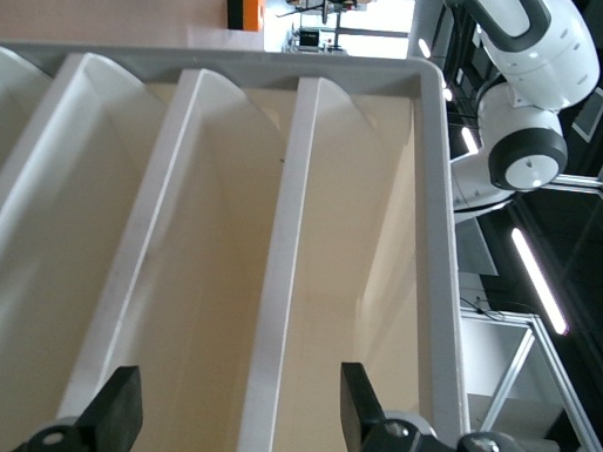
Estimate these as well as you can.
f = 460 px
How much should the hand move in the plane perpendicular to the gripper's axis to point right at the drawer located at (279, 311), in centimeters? 1.4 cm right; 2.1 cm up
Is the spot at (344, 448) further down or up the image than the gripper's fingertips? down
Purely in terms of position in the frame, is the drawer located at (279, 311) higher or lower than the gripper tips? higher
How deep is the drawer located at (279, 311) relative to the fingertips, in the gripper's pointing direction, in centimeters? 1.8 cm
